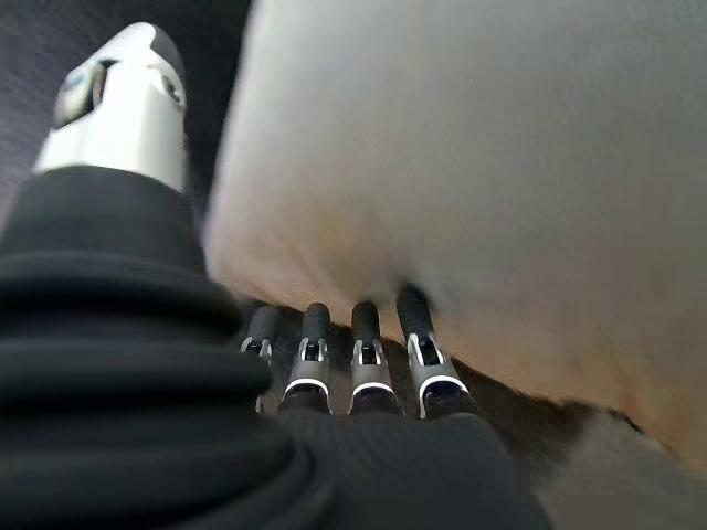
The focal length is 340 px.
At what distance from the camera does the spot at pixel 192,70 appear?
=> In this image, the depth of the spot at pixel 192,70 is roughly 0.496 m.
How far is the spot at pixel 215,134 from where the picture was taken?
=> The spot at pixel 215,134 appears at a camera distance of 0.527 m.
I need to know: is the spot at pixel 191,51 over 0.35 m from the camera? Write 1 for yes and 0 for no.
=> 1
Please compute the straight-line distance between the spot at pixel 191,51 and the spot at pixel 192,70.
=> The distance of the spot at pixel 191,51 from the spot at pixel 192,70 is about 0.023 m.
